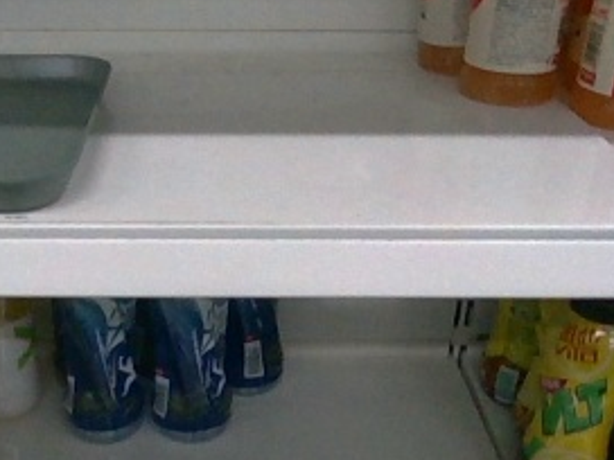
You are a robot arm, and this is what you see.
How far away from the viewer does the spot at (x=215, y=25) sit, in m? I'd estimate 0.750m.
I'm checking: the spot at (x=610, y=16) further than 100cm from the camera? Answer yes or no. no
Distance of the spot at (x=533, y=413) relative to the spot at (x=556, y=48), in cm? 27.6cm
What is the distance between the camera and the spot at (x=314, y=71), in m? Around 0.715m.
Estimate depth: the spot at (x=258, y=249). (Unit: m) Approximately 0.441m.
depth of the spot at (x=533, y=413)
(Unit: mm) About 715mm.
